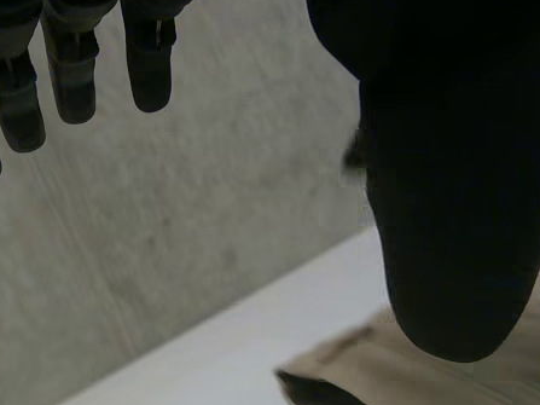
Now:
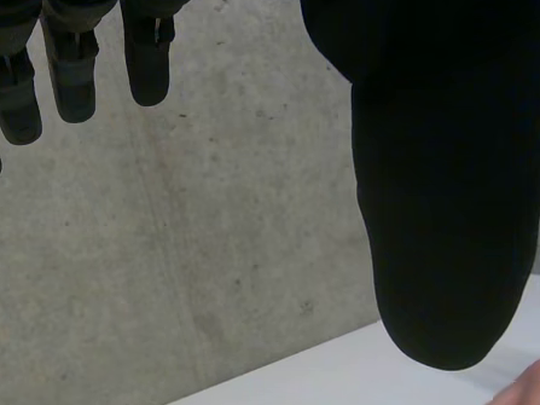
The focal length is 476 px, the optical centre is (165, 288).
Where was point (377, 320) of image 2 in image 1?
[307, 261]
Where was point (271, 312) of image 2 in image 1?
[192, 268]
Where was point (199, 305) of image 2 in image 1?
[113, 270]
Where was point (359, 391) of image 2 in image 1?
[290, 321]
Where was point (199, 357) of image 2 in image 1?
[123, 326]
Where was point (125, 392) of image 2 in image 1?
[45, 378]
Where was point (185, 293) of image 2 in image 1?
[94, 259]
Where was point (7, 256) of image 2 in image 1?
out of view
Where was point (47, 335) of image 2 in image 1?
out of view
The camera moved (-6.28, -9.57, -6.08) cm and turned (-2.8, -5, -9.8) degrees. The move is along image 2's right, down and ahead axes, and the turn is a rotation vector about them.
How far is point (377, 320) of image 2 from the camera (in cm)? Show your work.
In image 1: (307, 261)
Lens distortion: small
Corrected for the turn = (307, 261) rotated by (2.8, 5, 9.8) degrees = (359, 266)
Shift in y = 266 - 320 = -54 px
Pixels from centre = 266 - 288 = -22 px
Depth = (focal length * move down - pixels from centre * move ahead) / shift = (476 * (-9.57) - (-22) * (-6.08)) / (-54) = (-4555.32 - 133.76) / (-54) = -4689.08 / (-54) = 86.8 cm
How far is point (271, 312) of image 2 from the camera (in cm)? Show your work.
In image 1: (192, 268)
Lens distortion: small
Corrected for the turn = (192, 268) rotated by (2.8, 5, 9.8) degrees = (239, 253)
Shift in y = 253 - 312 = -59 px
Pixels from centre = 253 - 288 = -35 px
Depth = (focal length * move down - pixels from centre * move ahead) / shift = (476 * (-9.57) - (-35) * (-6.08)) / (-59) = (-4555.32 - 212.8) / (-59) = -4768.12 / (-59) = 80.8 cm
